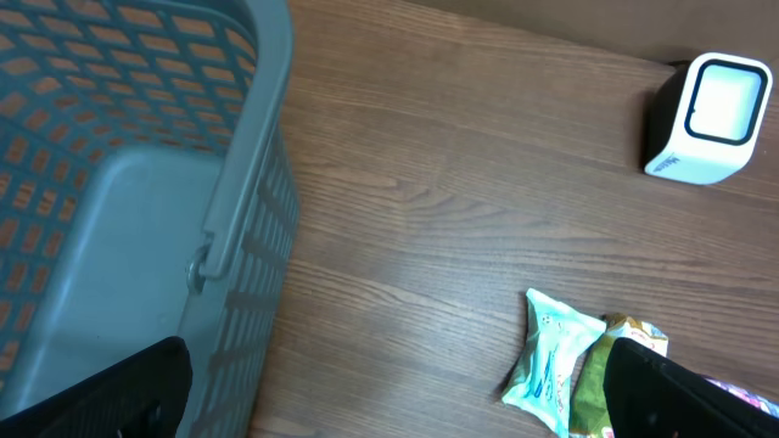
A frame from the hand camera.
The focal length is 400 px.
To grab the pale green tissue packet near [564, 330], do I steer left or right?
Right.
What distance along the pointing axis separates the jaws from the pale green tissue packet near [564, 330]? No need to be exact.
About 10 in.
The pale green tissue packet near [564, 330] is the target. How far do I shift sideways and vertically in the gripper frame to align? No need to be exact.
Right: 7 in; down: 8 in.
